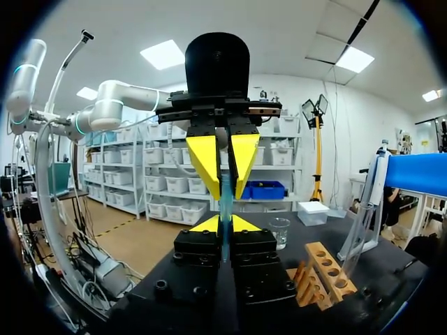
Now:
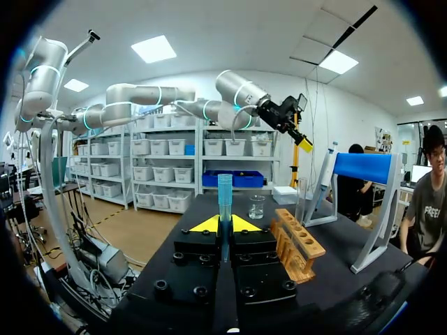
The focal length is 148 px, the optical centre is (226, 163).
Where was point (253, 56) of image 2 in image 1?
[267, 58]
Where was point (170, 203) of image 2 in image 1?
[184, 215]
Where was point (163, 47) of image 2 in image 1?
[172, 51]
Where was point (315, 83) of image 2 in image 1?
[333, 84]
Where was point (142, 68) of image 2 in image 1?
[153, 75]
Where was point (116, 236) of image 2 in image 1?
[125, 246]
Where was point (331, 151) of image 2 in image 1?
[381, 154]
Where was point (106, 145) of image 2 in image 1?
[119, 153]
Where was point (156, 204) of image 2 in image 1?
[168, 215]
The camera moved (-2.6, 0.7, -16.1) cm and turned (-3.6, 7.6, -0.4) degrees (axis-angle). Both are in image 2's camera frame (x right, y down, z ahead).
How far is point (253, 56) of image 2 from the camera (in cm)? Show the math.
Same point in image 1: (267, 58)
Lens distortion: too large to triangulate
Depth by eye: about 197.0 cm
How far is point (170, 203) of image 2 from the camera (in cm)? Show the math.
Same point in image 1: (184, 215)
Lens distortion: small
With the camera's turn undone = (184, 215) rotated by (3.6, -7.6, 0.4) degrees = (163, 207)
Parallax in x = 163 - 170 = -7 px, too small to triangulate
Depth by eye: about 207.1 cm
